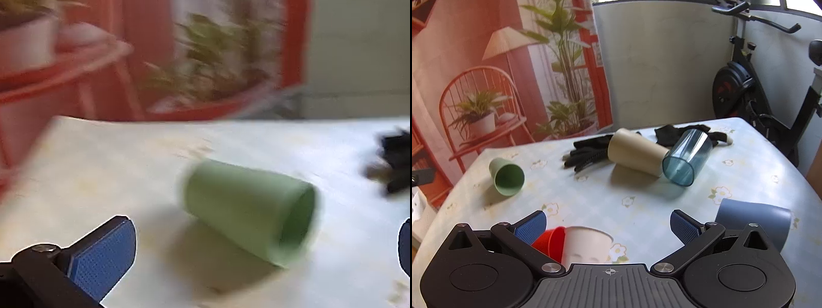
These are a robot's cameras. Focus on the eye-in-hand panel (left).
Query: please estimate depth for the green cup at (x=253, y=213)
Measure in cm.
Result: about 33.5 centimeters
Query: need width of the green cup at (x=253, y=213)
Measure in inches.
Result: about 2.5 inches
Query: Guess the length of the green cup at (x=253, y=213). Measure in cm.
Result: about 12.1 centimeters
